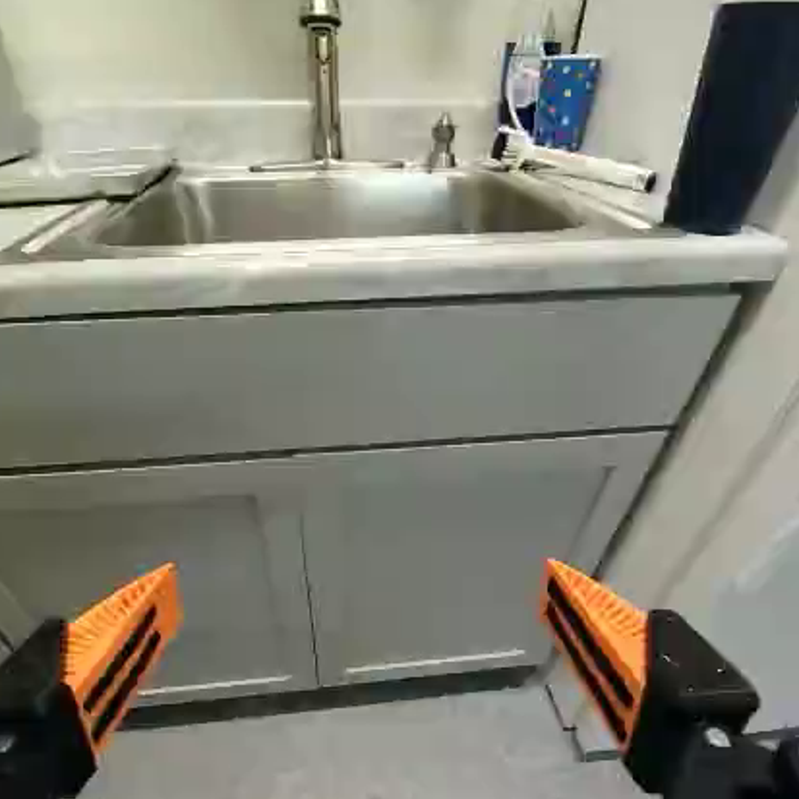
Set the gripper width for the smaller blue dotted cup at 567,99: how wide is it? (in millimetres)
83

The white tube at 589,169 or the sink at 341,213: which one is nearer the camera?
white tube

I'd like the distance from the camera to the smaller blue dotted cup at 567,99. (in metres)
0.688

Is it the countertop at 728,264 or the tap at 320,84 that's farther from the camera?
tap

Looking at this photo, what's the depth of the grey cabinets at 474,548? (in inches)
25.7

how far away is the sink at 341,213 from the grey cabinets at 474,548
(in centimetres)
58.7

